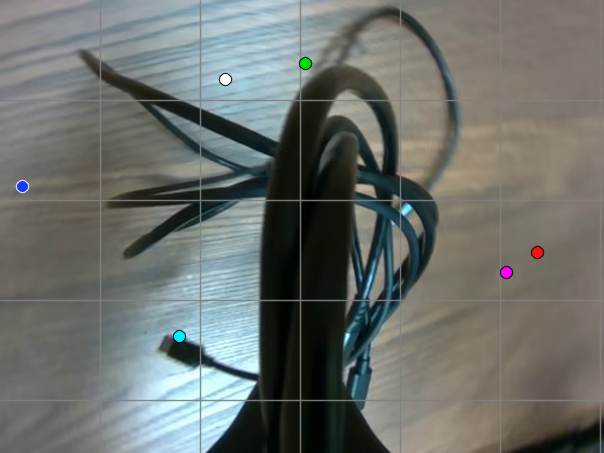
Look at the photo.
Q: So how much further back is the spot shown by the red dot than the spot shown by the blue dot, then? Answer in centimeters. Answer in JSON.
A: {"result_cm": 13.8}
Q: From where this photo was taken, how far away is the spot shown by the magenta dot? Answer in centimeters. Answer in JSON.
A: {"result_cm": 39.5}
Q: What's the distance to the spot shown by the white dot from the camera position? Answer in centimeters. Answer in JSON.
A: {"result_cm": 28.2}
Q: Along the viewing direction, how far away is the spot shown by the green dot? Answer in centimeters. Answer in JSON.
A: {"result_cm": 29.4}
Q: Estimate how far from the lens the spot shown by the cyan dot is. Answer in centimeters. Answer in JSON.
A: {"result_cm": 31.6}
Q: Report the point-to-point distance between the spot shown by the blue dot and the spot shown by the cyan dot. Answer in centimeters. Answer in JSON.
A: {"result_cm": 14.9}
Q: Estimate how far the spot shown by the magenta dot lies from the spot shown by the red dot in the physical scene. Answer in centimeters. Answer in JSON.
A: {"result_cm": 4.0}
